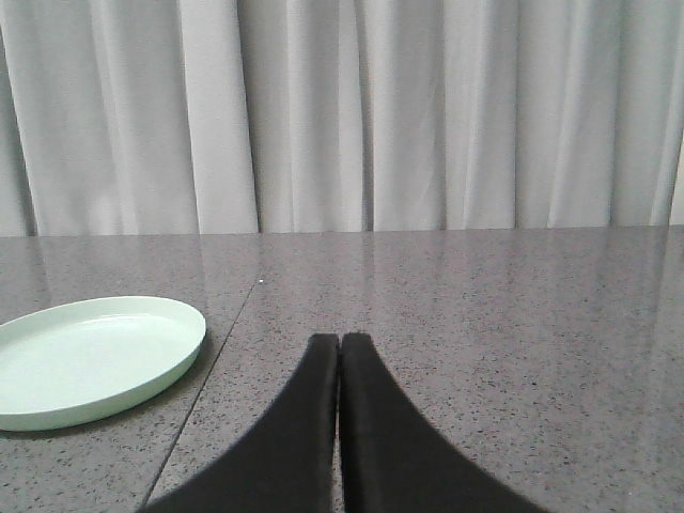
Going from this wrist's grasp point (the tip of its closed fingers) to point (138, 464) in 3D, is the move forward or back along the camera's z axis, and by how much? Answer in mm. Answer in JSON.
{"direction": "forward", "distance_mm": 184}

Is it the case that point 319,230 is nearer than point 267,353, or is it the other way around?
point 267,353

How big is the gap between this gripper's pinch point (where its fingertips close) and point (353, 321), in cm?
37.0

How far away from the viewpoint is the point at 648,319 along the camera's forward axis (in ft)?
1.576

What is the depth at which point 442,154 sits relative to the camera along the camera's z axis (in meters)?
0.805

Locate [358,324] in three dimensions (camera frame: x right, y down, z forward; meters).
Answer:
(0.015, 0.077, 0.479)

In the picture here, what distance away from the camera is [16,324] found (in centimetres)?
46.2

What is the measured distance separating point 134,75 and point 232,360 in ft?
1.643

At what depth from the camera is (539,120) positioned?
2.574ft

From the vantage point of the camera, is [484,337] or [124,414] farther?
[484,337]

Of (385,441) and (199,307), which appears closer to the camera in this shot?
(385,441)

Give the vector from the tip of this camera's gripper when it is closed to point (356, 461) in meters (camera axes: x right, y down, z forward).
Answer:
(0.002, 0.001, -0.047)

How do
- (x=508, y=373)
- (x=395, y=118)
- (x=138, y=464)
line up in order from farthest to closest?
(x=395, y=118), (x=508, y=373), (x=138, y=464)

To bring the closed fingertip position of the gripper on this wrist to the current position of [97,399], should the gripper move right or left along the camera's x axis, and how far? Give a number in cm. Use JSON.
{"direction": "left", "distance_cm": 15.6}

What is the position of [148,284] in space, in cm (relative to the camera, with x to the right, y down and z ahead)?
(-21.8, 5.2, 59.7)

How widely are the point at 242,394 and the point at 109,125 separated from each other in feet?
1.873

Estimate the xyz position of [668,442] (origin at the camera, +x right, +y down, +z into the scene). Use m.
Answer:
(0.193, 0.121, 0.314)

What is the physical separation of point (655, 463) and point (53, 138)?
80.6 centimetres

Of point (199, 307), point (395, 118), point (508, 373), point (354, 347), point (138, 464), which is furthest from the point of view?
point (395, 118)

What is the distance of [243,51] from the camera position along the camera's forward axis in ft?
2.445

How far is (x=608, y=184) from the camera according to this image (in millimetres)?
790

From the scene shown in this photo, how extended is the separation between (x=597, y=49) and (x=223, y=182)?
55.5 centimetres

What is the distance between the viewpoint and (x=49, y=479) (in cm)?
29.4

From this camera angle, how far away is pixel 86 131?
784mm

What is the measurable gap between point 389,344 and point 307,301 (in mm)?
121

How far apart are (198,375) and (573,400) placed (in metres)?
0.266

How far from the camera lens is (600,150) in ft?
2.541
